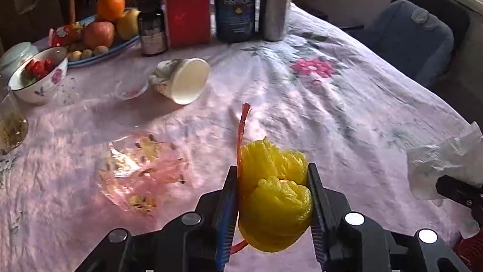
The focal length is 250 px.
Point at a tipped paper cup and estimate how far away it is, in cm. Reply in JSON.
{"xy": [189, 81], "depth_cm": 34.3}
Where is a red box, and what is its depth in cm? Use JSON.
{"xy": [187, 11], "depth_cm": 43.8}
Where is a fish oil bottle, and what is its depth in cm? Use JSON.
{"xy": [237, 3], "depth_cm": 45.2}
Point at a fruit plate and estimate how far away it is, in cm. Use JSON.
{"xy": [111, 50], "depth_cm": 42.9}
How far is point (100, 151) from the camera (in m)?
0.268
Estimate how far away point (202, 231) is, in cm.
7.5
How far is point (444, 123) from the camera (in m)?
0.357
